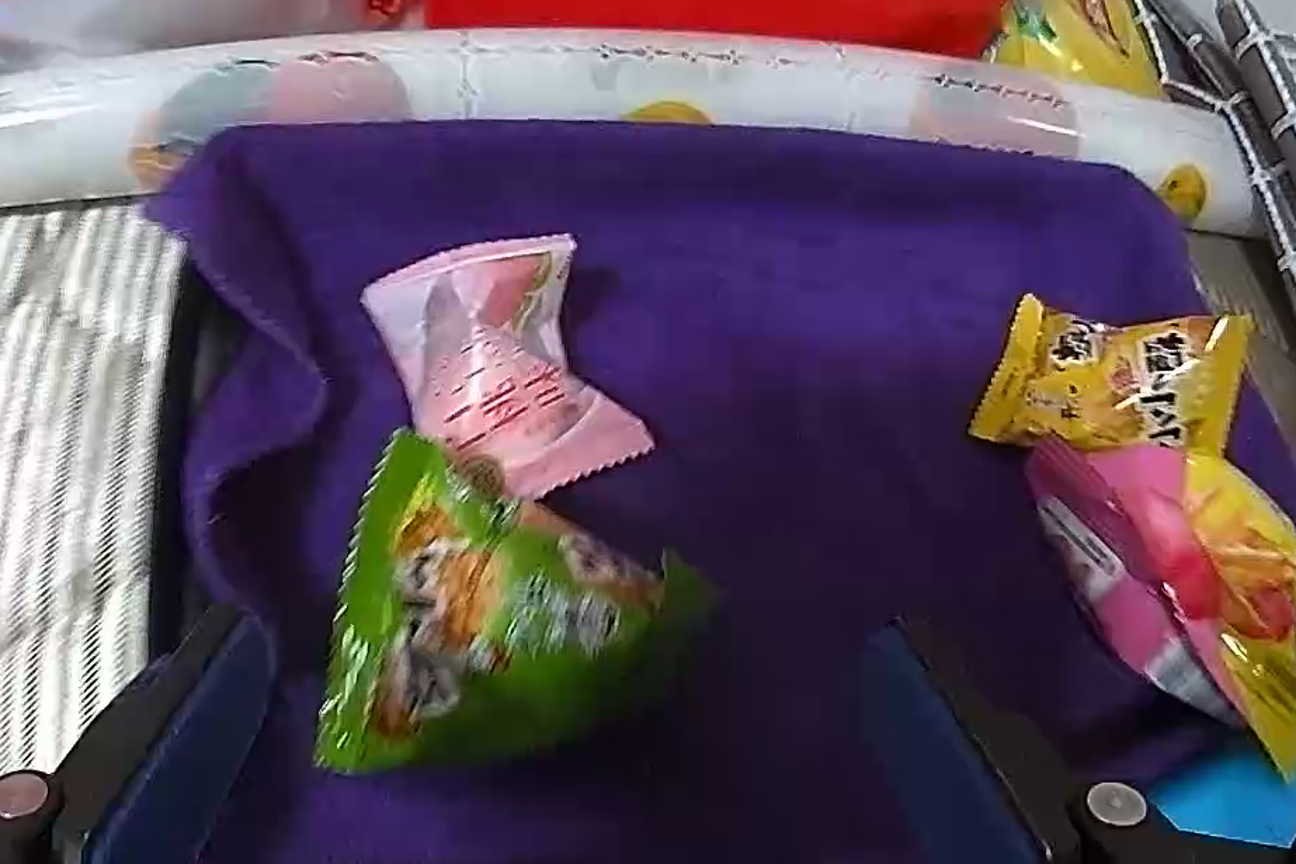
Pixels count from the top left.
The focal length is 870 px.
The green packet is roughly 6.0 centimetres across.
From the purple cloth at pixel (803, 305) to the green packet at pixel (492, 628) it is 15.3 centimetres.
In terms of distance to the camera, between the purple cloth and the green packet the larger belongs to the purple cloth.
